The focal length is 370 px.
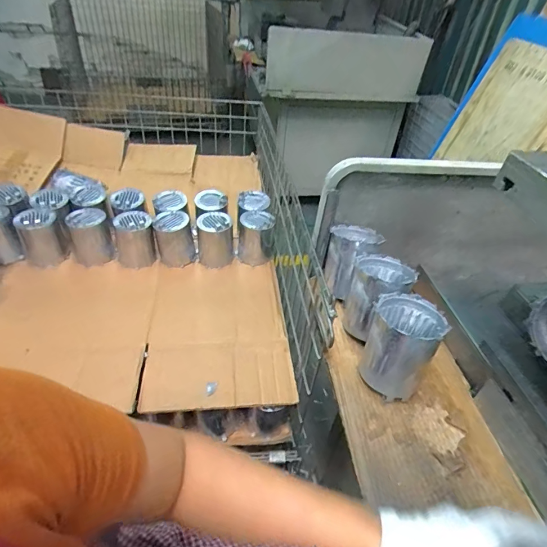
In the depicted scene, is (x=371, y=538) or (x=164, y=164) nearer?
(x=371, y=538)

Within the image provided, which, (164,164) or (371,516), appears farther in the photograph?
(164,164)

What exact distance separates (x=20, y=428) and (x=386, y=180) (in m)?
0.60

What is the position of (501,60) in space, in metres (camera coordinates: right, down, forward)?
(0.952, -0.889, 1.564)

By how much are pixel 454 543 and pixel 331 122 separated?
5.973 ft

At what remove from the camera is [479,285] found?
0.67 metres

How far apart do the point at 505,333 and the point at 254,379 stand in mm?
416

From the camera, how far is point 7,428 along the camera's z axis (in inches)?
7.69

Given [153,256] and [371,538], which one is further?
[153,256]

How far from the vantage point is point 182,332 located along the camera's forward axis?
2.542ft

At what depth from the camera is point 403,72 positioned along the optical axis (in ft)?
5.67

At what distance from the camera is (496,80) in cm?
157.3

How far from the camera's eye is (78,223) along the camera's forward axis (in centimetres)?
86.9

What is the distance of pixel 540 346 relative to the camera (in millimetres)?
478

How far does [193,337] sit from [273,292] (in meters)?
0.22

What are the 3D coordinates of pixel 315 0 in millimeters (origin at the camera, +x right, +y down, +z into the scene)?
(219, -1425, 1955)

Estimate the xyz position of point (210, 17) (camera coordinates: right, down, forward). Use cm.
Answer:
(-39.4, -159.1, 233.1)

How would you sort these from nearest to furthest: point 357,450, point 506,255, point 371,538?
point 371,538
point 357,450
point 506,255

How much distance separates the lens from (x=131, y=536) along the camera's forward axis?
0.44 metres

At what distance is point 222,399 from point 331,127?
1587mm

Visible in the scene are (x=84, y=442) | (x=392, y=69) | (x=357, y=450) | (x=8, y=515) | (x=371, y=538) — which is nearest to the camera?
(x=8, y=515)

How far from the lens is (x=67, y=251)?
922 mm

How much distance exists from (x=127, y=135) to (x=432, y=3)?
182.5 cm
